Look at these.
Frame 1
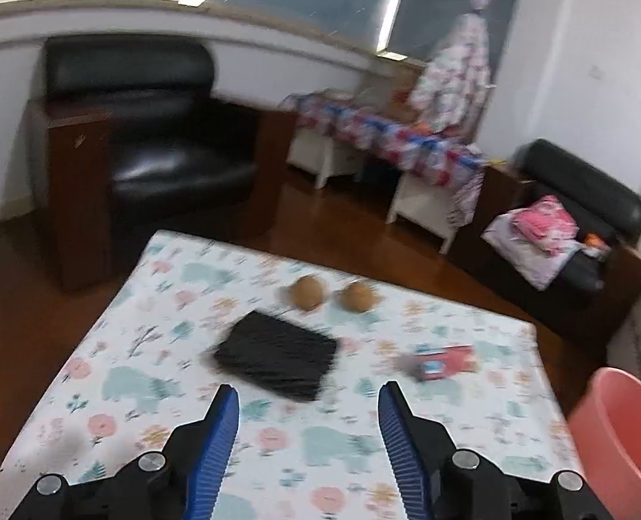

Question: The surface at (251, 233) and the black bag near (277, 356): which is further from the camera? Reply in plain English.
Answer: The surface at (251, 233) lies farther out.

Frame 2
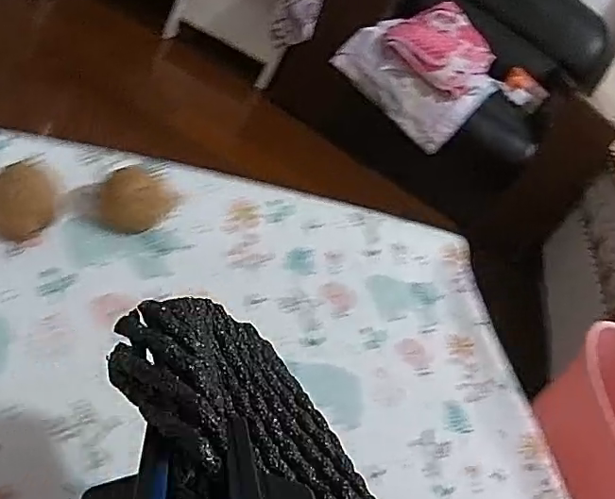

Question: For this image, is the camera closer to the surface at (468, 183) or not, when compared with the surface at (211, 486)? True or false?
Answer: False

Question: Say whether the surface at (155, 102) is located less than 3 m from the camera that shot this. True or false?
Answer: True

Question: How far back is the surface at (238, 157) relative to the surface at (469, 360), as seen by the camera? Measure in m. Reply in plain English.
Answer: 1.06 m behind.

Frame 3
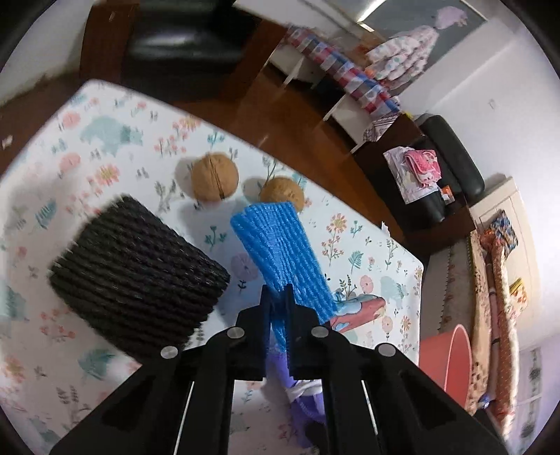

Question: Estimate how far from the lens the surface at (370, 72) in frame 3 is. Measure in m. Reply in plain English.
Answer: About 1.14 m.

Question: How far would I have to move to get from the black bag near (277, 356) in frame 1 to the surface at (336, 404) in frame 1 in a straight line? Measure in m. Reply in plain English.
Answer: Around 0.06 m, point to point.

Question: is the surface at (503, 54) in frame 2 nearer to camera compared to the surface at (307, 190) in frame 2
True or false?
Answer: False

